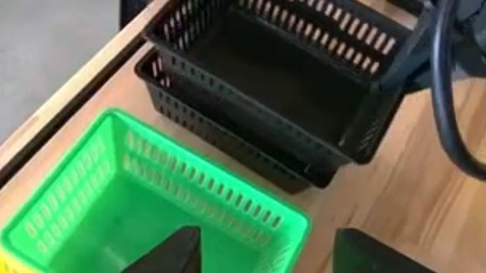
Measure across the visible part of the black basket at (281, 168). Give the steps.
Physical size ≈ 17.2 cm
Opposite edges: (136, 68), (319, 188)
Apparent size = √((319 − 136)² + (188 − 68)²) = 219 px
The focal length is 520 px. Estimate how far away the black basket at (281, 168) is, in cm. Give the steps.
Distance from the camera = focal length × physical size / apparent size = 520 × 17.2 / 219 = 40.8 cm
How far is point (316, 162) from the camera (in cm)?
39.2
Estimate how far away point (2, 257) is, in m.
0.29
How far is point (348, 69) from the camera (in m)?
0.49
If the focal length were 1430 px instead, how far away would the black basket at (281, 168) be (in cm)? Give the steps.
Distance from the camera = focal length × physical size / apparent size = 1430 × 17.2 / 219 = 112.3 cm
